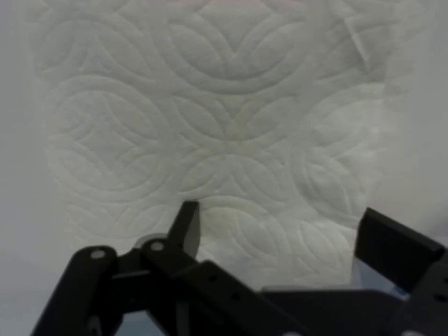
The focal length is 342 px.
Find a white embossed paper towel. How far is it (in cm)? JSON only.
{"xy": [233, 125], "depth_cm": 14.1}
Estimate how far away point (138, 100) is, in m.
0.14
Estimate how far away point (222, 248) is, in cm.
16.4
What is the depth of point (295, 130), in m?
0.14
